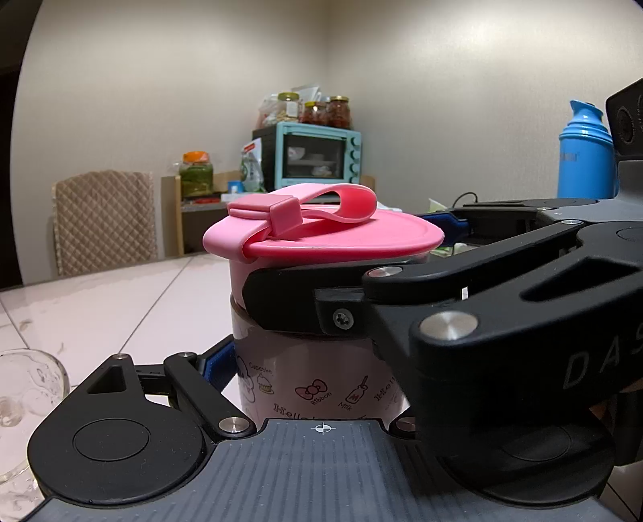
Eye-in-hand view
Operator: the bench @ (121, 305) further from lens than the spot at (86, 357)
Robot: Yes
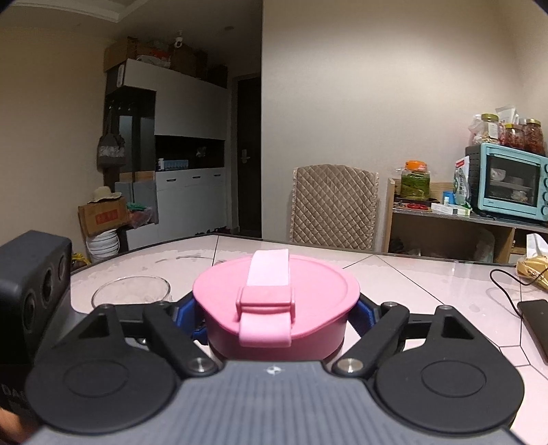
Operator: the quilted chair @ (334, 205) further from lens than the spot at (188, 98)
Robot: No
